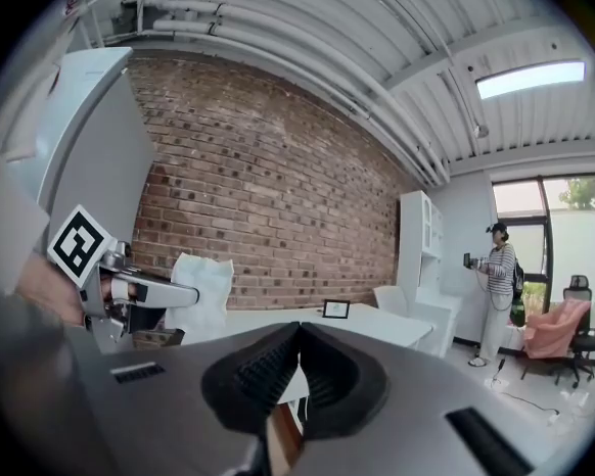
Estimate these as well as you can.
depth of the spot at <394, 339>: 0.562 metres
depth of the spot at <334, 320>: 0.800 metres
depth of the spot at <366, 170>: 1.367 metres
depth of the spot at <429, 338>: 0.962 metres
